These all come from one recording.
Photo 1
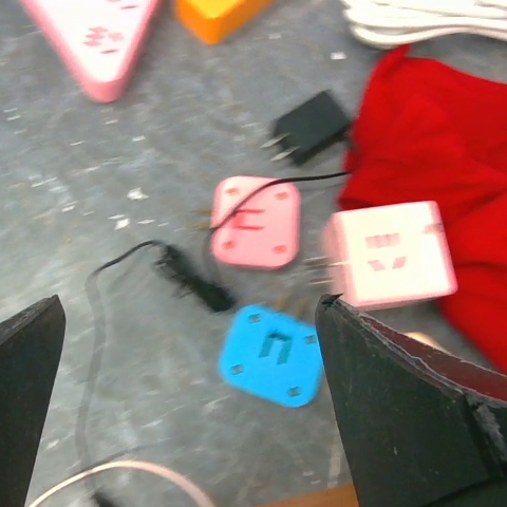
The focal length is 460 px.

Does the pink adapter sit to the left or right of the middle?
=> Right.
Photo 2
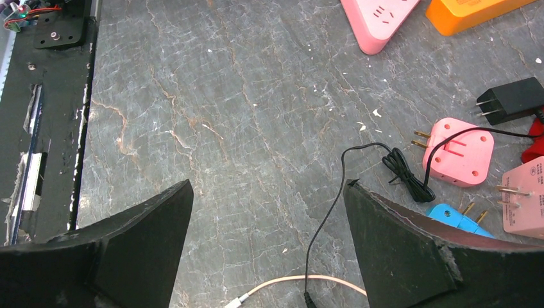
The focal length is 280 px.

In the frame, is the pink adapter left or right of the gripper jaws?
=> Right.
